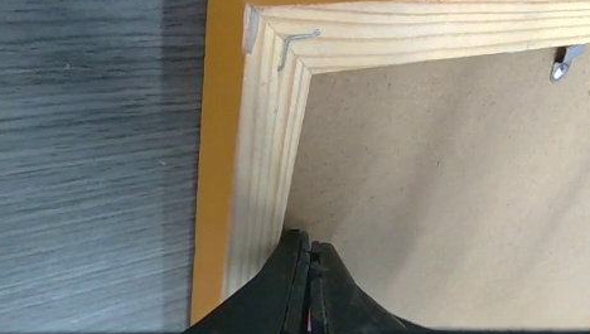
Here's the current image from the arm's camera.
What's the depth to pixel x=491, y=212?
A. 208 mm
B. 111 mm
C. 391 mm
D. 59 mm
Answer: A
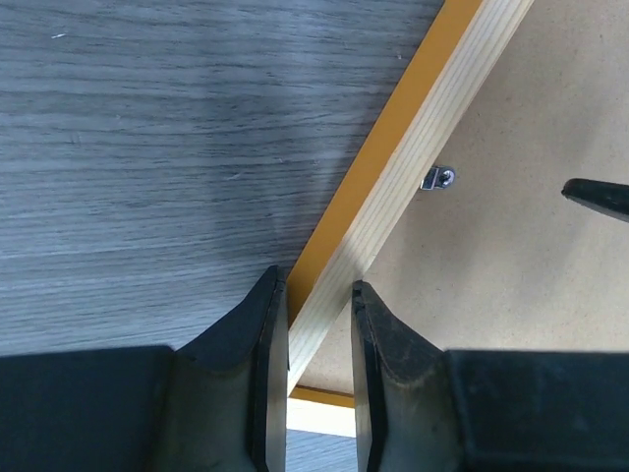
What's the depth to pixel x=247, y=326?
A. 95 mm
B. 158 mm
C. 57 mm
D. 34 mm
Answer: A
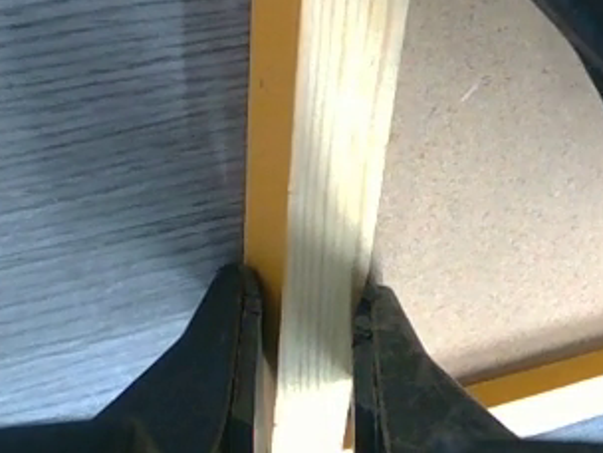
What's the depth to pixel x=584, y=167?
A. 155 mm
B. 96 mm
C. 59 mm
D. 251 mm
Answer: A
